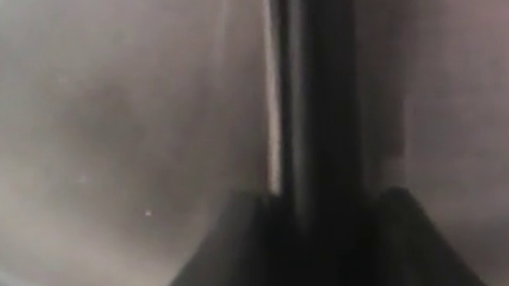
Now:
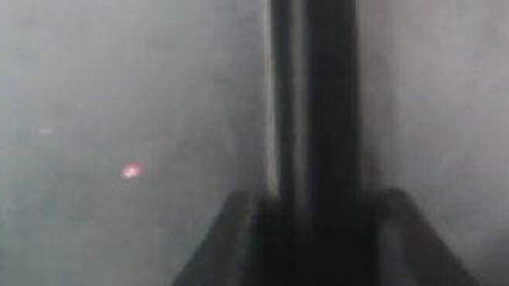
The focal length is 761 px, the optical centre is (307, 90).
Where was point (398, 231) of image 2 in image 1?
on the gripper
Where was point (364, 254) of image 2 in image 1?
on the gripper
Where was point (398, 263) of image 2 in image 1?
on the gripper
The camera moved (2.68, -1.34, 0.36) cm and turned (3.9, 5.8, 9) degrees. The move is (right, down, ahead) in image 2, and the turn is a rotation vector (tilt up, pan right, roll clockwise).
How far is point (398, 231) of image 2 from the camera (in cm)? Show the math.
Same point in image 1: it moves with the camera, so can't triangulate
Depth ≈ 10.1 cm
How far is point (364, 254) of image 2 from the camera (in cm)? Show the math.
Same point in image 1: it moves with the camera, so can't triangulate
Depth ≈ 10.7 cm
